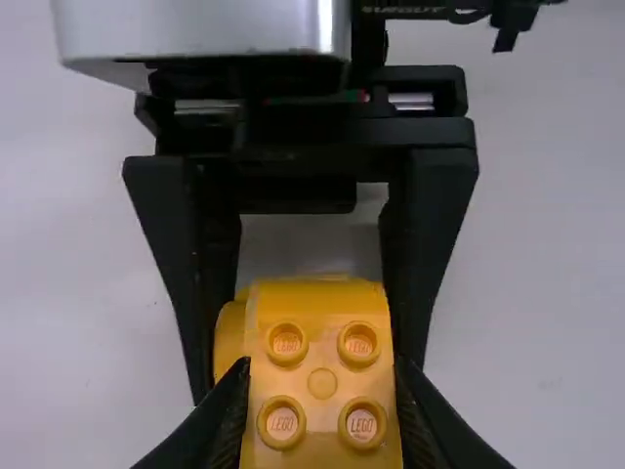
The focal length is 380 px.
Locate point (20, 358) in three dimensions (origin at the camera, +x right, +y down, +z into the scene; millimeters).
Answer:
(-119, 47, 149)

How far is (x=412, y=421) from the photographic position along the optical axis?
7.0cm

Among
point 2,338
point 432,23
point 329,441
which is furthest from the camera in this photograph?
point 432,23

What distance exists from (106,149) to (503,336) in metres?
0.22

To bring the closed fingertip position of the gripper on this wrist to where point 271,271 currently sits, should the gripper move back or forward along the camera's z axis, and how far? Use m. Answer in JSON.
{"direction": "forward", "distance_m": 0.068}

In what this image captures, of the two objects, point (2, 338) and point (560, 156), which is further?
point (560, 156)

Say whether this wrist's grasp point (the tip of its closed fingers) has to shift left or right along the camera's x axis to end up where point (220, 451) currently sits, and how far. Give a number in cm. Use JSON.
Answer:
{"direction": "left", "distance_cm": 1.7}

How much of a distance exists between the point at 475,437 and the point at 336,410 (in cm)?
3.1

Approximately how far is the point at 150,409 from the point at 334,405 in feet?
0.29

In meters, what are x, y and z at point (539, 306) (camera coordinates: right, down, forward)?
(0.085, 0.026, 0.147)

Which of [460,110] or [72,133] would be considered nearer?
[460,110]

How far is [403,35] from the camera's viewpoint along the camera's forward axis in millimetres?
254

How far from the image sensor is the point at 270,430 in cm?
7.9

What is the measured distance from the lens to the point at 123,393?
139 millimetres

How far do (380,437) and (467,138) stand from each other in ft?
0.24

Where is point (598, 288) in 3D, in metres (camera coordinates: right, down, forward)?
(0.110, 0.020, 0.149)

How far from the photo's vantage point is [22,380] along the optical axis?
14.4 cm

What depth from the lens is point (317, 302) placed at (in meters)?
0.09

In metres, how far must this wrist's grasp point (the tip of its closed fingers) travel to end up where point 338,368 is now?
0.01

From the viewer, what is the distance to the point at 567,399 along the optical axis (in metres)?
0.13

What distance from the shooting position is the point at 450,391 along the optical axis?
0.434 ft

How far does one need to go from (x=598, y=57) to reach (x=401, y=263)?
22.4cm

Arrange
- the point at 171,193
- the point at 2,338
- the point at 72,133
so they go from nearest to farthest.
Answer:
the point at 171,193
the point at 2,338
the point at 72,133

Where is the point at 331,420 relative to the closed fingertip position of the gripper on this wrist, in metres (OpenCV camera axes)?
(0.002, 0.004, -0.015)

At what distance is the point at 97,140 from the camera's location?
21.7cm

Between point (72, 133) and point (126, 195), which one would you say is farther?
point (72, 133)
